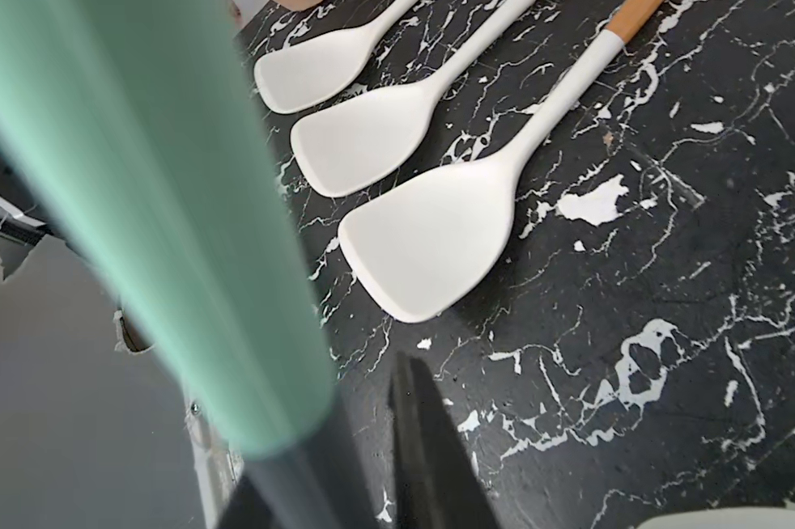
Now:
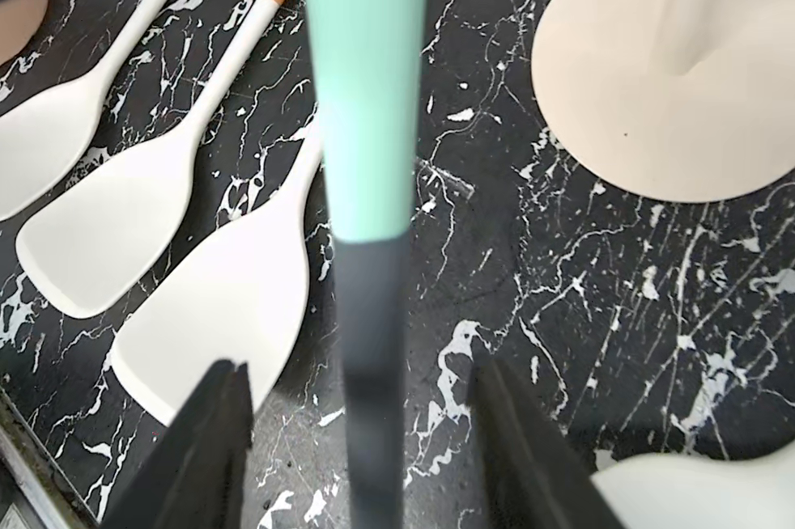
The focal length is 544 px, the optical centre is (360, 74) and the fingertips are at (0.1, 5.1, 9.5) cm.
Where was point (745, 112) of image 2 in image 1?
out of view
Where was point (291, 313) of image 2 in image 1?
[485, 255]
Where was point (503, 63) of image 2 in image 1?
[772, 85]
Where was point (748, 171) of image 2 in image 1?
out of view
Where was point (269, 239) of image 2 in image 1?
[479, 189]
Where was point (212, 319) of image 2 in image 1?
[414, 239]
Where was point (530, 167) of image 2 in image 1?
[780, 195]
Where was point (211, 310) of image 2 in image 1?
[415, 231]
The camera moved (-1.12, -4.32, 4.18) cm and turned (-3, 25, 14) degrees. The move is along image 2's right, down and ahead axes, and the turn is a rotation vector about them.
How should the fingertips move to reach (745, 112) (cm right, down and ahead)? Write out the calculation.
Match in image 1: out of view, so can't triangulate
Estimated depth ≈ 26.0 cm
Right of the camera = (x - centre x) · depth / focal length = (745 - 360) · 26.0 / 544 = 18.4 cm
Down from the camera = (y - centre y) · depth / focal length = (112 - 74) · 26.0 / 544 = 1.8 cm
From the fingertips = (right, down, depth) - fingertips = (18.4, 1.8, 26.0) - (0.1, 5.1, 9.5) = (18.3, -3.3, 16.5) cm
Between the fingers? no
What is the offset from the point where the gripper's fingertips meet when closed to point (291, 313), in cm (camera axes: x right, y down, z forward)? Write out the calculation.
Match in image 1: (485, 255)
Lens distortion: small
With the camera's turn undone = (485, 255) rotated by (3, -25, -14) degrees = (282, 215)
Disparity in y = 215 - 313 = -98 px
Pixels from centre = 215 - 74 = 141 px
Depth = (focal length · move down - pixels from centre · move ahead) / disparity = (544 · (-4.32) - 141 · 4.18) / (-98) = (-2350.08 - 589.38) / (-98) = -2939.46 / (-98) = 30.0 cm
Right of the camera ≈ -3.8 cm
Down from the camera ≈ 12.3 cm
From the fingertips = (right, down, depth) - fingertips = (-3.8, 12.3, 30.0) - (0.1, 5.1, 9.5) = (-3.9, 7.2, 20.5) cm
Between the fingers? no
